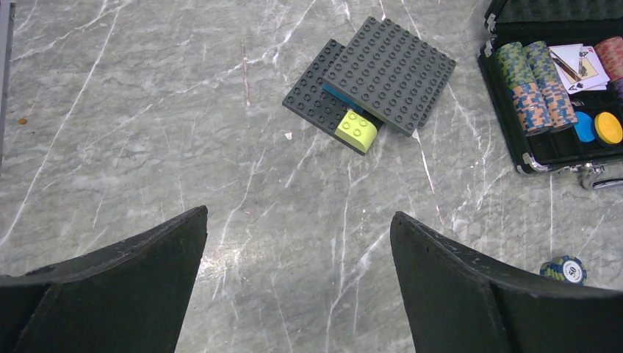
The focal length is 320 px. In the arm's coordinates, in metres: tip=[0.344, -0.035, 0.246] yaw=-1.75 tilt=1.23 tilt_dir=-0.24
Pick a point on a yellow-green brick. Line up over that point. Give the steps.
Yellow-green brick: pixel (355, 132)
Going straight down, the gripper lands at: (274, 259)
Error right in the image ≈ 0.091 m
Error up in the image ≈ 0.153 m
Image right, in the arm's axes = (cos(yaw), sin(yaw)) = (cos(-1.75), sin(-1.75)) = (-0.178, -0.984)
Image up, in the arm's axes = (-sin(yaw), cos(yaw)) = (0.984, -0.178)
Move = error right · image right + error up · image up = 0.091 · (-0.178, -0.984) + 0.153 · (0.984, -0.178) = (0.134, -0.117) m
Goal = tip + move = (0.344, -0.035) + (0.134, -0.117) = (0.478, -0.152) m
Length of the move = √(0.134² + (-0.117)²) = 0.178 m
Lined up to begin with (within 0.02 m)? 0.178 ≥ 0.02, so no
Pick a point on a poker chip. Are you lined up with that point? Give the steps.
Poker chip: pixel (563, 268)
Going straight down, the gripper lands at: (274, 259)
Error right in the image ≈ 0.361 m
Error up in the image ≈ -0.007 m
Image right, in the arm's axes = (cos(yaw), sin(yaw)) = (cos(-1.75), sin(-1.75)) = (-0.178, -0.984)
Image up, in the arm's axes = (-sin(yaw), cos(yaw)) = (0.984, -0.178)
Move = error right · image right + error up · image up = 0.361 · (-0.178, -0.984) + (-0.007) · (0.984, -0.178) = (-0.071, -0.354) m
Goal = tip + move = (0.344, -0.035) + (-0.071, -0.354) = (0.273, -0.389) m
Length of the move = √((-0.071)² + (-0.354)²) = 0.361 m
Lined up (within 0.02 m)? 0.361 ≥ 0.02, so no
